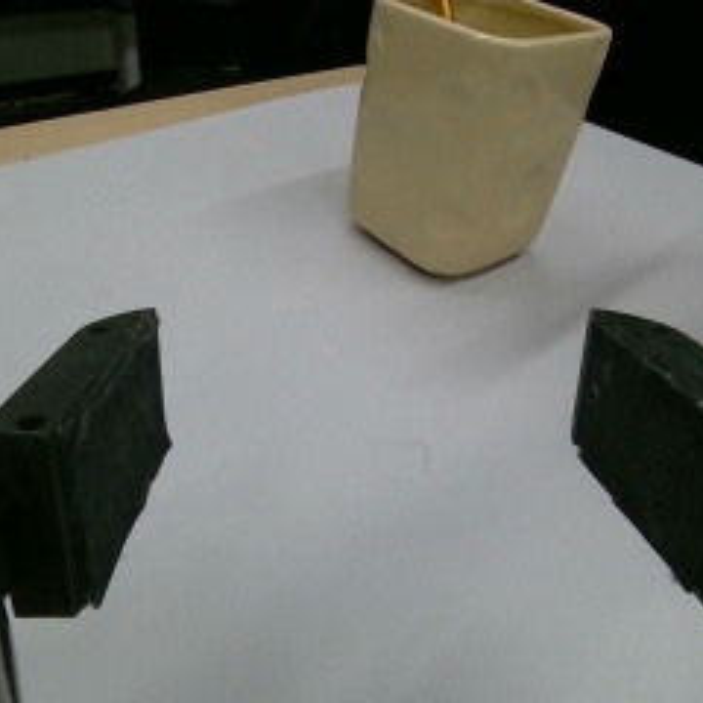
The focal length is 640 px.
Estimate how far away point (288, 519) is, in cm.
19.9
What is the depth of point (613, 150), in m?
0.47
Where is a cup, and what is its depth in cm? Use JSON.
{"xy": [473, 133], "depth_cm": 25.6}
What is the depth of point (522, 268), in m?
0.33
